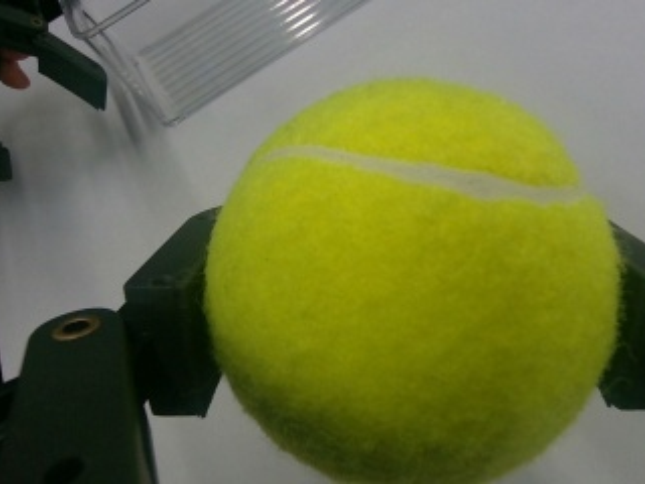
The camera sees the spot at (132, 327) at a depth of 76 mm.
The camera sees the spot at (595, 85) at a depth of 210 mm.
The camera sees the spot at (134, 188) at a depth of 282 mm.
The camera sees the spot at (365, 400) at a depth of 56 mm.
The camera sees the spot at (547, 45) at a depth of 232 mm.
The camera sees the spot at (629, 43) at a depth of 215 mm.
